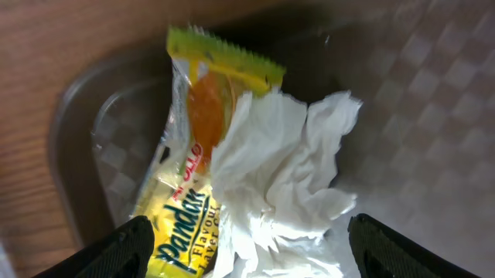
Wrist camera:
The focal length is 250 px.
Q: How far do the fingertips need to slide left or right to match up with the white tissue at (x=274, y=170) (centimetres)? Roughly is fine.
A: right 1
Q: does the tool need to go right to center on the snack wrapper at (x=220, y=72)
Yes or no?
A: no
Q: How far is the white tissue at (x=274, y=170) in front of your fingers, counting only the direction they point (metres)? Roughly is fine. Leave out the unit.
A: 0.02
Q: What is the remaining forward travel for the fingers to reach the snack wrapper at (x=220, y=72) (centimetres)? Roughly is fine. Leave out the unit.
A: 5
